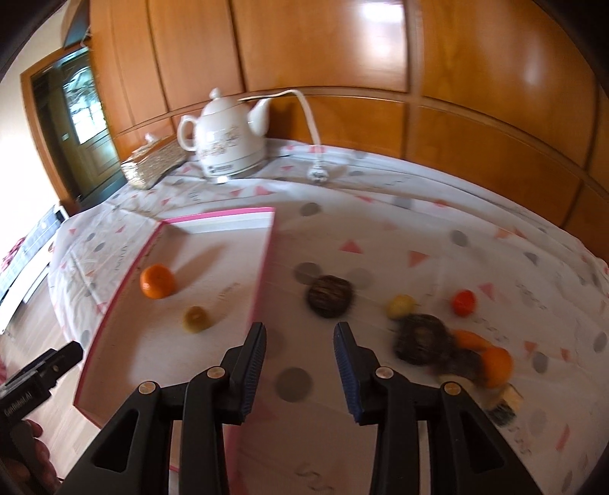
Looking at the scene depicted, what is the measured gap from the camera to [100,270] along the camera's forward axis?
30.6 centimetres

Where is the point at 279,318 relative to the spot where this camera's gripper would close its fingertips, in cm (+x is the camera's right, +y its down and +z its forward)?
(-2.0, 1.4, 8.9)

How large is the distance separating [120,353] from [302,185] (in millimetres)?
340

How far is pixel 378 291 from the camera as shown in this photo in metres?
0.232

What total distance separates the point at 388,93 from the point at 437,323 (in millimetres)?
386

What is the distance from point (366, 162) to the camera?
403 millimetres

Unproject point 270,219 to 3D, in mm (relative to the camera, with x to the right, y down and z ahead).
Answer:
(-38, -61, 300)

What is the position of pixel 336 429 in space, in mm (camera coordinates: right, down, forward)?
(28, 125, 146)

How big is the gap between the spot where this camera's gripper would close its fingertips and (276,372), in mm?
78

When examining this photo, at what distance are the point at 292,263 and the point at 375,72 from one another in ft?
1.197

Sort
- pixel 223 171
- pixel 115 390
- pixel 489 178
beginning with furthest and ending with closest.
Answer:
pixel 223 171, pixel 489 178, pixel 115 390

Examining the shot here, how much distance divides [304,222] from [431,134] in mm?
288

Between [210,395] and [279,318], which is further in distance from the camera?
[279,318]

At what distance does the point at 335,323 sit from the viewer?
0.211 metres

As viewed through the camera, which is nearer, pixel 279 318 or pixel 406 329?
pixel 406 329

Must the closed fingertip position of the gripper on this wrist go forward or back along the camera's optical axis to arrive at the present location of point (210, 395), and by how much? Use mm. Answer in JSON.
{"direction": "back", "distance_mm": 67}

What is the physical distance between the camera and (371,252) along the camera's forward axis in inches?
10.57

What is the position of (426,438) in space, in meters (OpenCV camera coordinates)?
(0.096, 0.130, 0.122)

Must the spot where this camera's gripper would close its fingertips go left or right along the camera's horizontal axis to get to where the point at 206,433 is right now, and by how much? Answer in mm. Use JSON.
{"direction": "left", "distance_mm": 26}

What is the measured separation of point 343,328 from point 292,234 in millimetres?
209

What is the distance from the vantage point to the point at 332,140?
43.8 centimetres

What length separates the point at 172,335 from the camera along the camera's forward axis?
0.210m

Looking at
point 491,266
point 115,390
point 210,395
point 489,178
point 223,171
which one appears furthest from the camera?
point 223,171

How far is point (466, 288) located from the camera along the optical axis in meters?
0.220

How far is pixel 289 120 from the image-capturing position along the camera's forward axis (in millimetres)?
450

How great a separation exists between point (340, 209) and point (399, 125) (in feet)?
0.713
